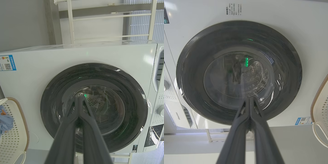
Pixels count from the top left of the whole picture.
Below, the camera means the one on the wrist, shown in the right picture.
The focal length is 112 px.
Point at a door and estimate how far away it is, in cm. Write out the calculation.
Pixel: (196, 68)
Endpoints: (177, 79), (301, 64)
Size in pixels = √((301 − 177)² + (79 − 64)²) = 125 px
Actual size ≈ 41.5 cm
Distance = focal length × actual size ÷ size in pixels = 112 × 41.5 ÷ 125 = 37.2 cm
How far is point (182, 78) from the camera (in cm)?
37.9
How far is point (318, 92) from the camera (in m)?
0.42
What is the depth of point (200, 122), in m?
0.57
